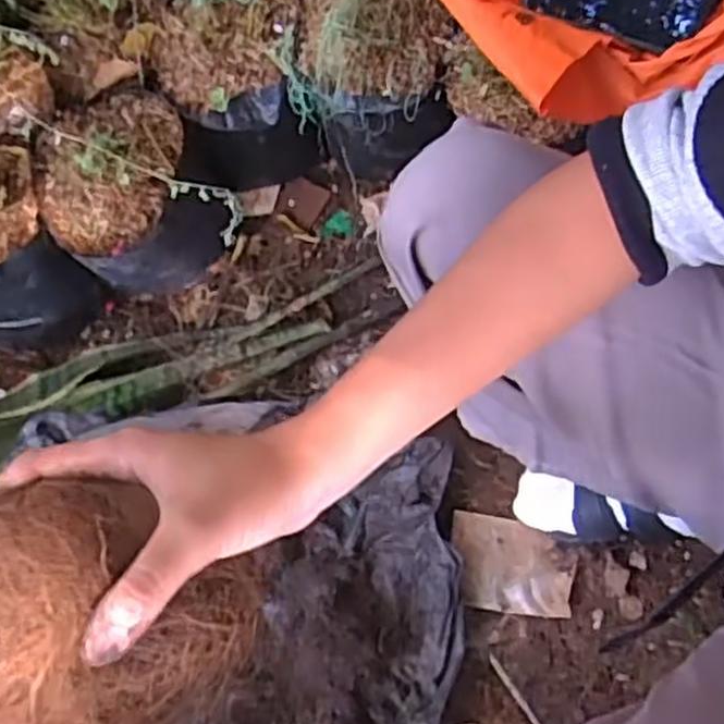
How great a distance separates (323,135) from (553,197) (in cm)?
43.7

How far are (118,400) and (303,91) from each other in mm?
344

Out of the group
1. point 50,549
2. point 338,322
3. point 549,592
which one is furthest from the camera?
point 338,322

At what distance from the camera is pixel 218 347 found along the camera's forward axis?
825 mm

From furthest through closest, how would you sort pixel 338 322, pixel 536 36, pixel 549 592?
1. pixel 338 322
2. pixel 549 592
3. pixel 536 36

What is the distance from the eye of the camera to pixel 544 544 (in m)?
0.73

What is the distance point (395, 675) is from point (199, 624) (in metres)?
0.45

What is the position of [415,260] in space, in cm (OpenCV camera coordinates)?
(2.8, -5.4, 42.5)

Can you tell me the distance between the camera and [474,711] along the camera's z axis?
71.7 centimetres

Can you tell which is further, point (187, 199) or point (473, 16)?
point (187, 199)

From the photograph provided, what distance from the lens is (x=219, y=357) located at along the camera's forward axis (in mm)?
819

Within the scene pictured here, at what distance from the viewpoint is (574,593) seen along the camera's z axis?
2.356 ft

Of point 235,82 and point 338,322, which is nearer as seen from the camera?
point 235,82

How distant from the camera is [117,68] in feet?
2.49

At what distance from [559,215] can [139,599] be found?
228 millimetres

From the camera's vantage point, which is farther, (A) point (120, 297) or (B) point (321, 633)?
(A) point (120, 297)

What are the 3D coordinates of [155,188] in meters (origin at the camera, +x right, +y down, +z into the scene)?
(-0.178, -0.153, 0.726)

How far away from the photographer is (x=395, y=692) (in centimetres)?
72.5

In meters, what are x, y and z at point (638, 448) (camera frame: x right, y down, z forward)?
(0.163, 0.050, 0.474)

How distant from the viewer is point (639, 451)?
1.561 feet

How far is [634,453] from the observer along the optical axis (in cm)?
47.7

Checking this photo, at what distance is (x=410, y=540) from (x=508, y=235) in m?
0.44

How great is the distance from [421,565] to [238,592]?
42.5 centimetres
